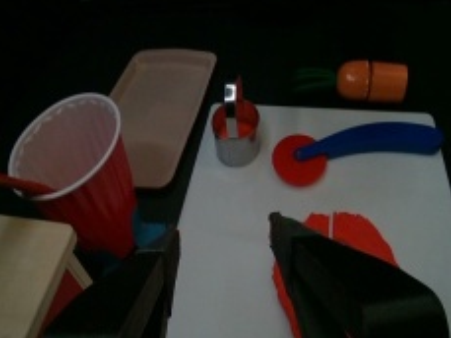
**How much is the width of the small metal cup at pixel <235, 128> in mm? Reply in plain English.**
Probably around 46 mm.

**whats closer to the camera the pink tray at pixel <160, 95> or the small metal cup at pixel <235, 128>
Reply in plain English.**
The small metal cup, I think.

